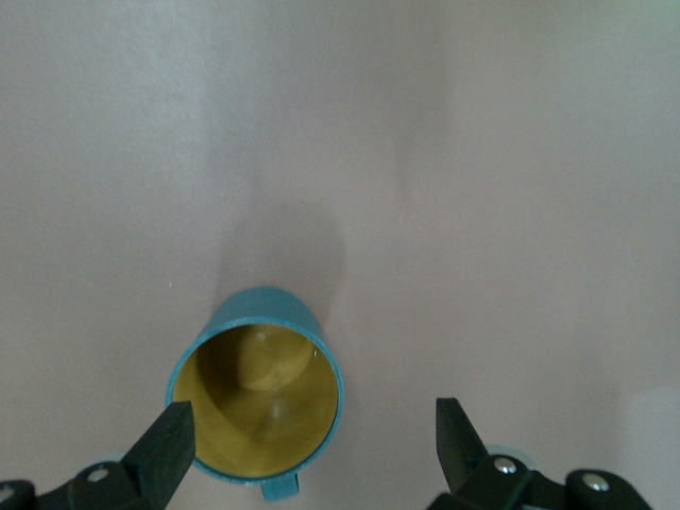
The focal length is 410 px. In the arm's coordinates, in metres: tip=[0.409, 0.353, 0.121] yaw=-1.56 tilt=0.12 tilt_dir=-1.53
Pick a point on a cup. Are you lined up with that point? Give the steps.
Cup: pixel (258, 376)
Spot straight below the gripper: (303, 324)
Error right in the picture ≈ -0.031 m
Error up in the picture ≈ -0.034 m
Picture right, in the arm's axes = (cos(yaw), sin(yaw)) = (cos(-1.56), sin(-1.56)) = (0.011, -1.000)
Picture up, in the arm's axes = (-sin(yaw), cos(yaw)) = (1.000, 0.011)
Move = error right × picture right + error up × picture up = -0.031 × (0.011, -1.000) + (-0.034) × (1.000, 0.011) = (-0.034, 0.031) m
Target = tip + move = (0.409, 0.353) + (-0.034, 0.031) = (0.375, 0.384) m
Distance to move = √((-0.034)² + 0.031²) = 0.046 m
Lined up (within 0.02 m)? 0.046 ≥ 0.02, so no
